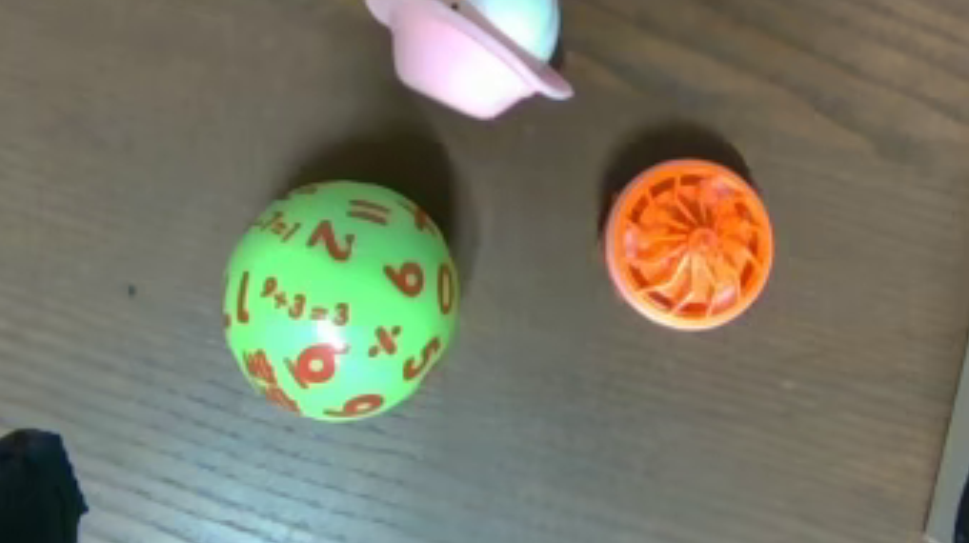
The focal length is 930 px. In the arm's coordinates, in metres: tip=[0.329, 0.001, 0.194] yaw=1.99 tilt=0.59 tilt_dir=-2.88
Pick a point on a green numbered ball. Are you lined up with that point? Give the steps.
Green numbered ball: at (338, 295)
Going straight down, the gripper lands at: (435, 356)
Error right in the image ~ -0.025 m
Error up in the image ~ 0.015 m
Image right, in the arm's axes = (cos(yaw), sin(yaw)) = (cos(1.99), sin(1.99)) = (-0.407, 0.913)
Image up, in the arm's axes = (-sin(yaw), cos(yaw)) = (-0.913, -0.407)
Move = error right * image right + error up * image up = -0.025 * (-0.407, 0.913) + 0.015 * (-0.913, -0.407) = (-0.004, -0.029) m
Goal = tip + move = (0.329, 0.001) + (-0.004, -0.029) = (0.325, -0.028) m
Length of the move = sqrt((-0.004)**2 + (-0.029)**2) = 0.029 m
Lined up (within 0.02 m)? 0.029 >= 0.02, so no
